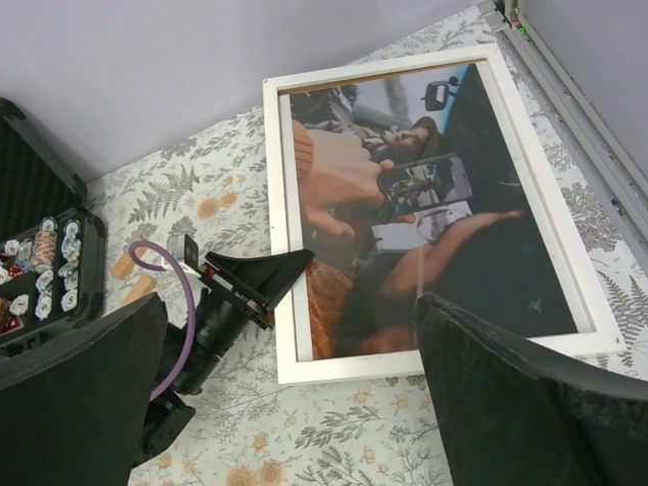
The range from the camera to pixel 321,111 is 62.0 centimeters.
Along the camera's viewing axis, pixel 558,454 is 7.1 centimeters out.
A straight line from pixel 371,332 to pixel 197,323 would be 18.9 centimeters long.
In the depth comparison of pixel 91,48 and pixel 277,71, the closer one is pixel 91,48.
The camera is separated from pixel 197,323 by 45.8 centimeters.
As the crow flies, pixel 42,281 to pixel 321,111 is 53.9 centimeters.
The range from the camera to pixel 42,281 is 70.0 centimeters.
